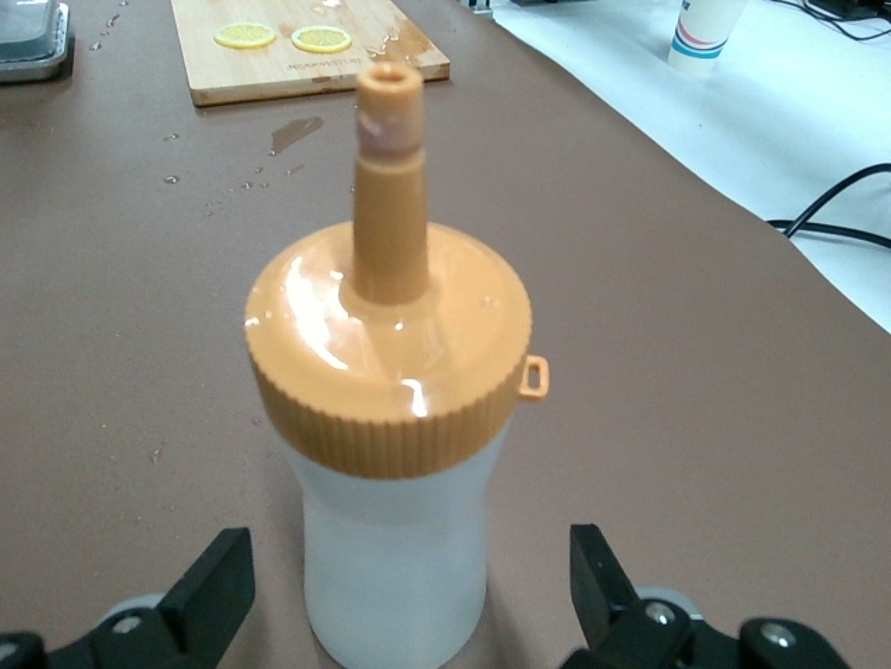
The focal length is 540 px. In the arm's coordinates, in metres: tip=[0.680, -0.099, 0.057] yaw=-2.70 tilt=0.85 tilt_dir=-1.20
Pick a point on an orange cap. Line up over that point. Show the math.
Orange cap: pixel (387, 326)
Going straight down, the gripper lands at: (413, 533)
Gap right in the picture: about -0.006 m
Gap up in the picture: about -0.003 m
Picture right, in the arm's axes = (cos(yaw), sin(yaw)) = (cos(-2.70), sin(-2.70)) = (-0.904, -0.427)
Picture up, in the arm's axes = (-sin(yaw), cos(yaw)) = (0.427, -0.904)
Move = gap right * picture right + gap up * picture up = -0.006 * (-0.904, -0.427) + (-0.003) * (0.427, -0.904) = (0.004, 0.005) m
New position = tip + move = (0.680, -0.099) + (0.004, 0.005) = (0.684, -0.094) m
Length of the move = sqrt(0.004^2 + 0.005^2) = 0.006 m
Lined up before the move (within 0.02 m)? 0.006 < 0.02, so yes
